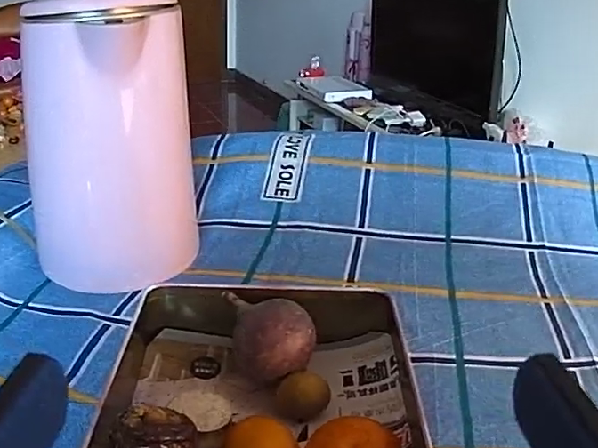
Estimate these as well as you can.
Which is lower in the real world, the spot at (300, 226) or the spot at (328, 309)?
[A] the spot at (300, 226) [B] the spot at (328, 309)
[A]
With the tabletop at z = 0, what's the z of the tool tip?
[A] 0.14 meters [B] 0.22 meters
[A]
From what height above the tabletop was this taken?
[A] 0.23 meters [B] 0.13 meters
[A]
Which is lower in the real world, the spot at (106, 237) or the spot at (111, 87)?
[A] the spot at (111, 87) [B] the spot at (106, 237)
[B]
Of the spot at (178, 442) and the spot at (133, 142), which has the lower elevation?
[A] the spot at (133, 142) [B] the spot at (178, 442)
[B]
